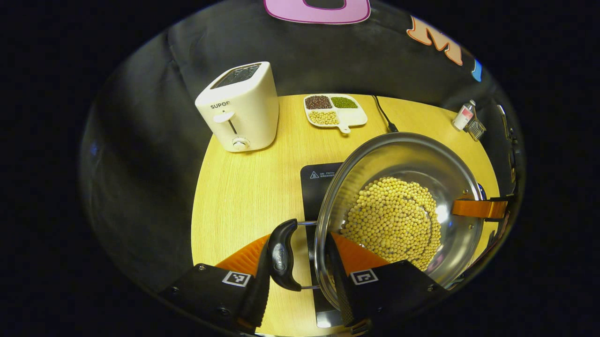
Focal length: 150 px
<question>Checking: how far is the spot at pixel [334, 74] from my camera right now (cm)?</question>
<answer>32.8</answer>
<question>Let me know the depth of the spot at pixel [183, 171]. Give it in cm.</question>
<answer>40.3</answer>
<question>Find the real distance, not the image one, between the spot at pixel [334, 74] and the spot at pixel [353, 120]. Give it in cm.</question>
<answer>17.8</answer>
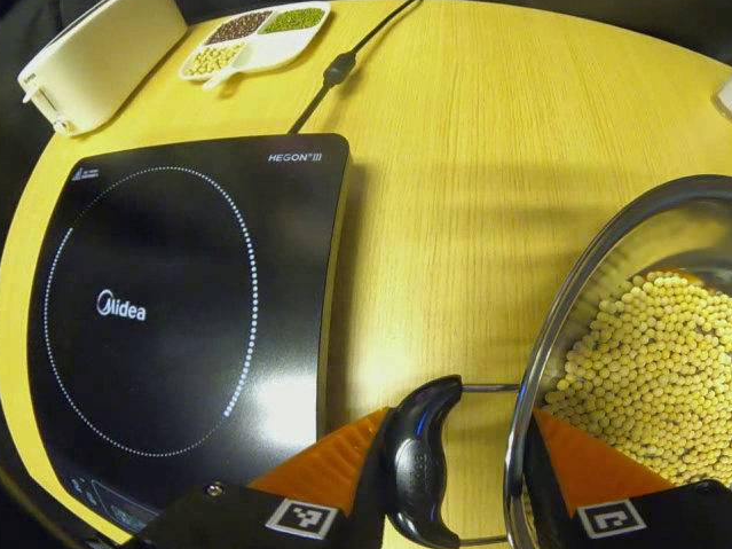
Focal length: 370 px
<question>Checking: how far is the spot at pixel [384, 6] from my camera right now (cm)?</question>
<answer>26.0</answer>
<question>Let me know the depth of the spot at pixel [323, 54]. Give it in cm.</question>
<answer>24.8</answer>
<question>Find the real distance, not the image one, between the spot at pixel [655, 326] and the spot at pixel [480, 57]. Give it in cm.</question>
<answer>25.0</answer>
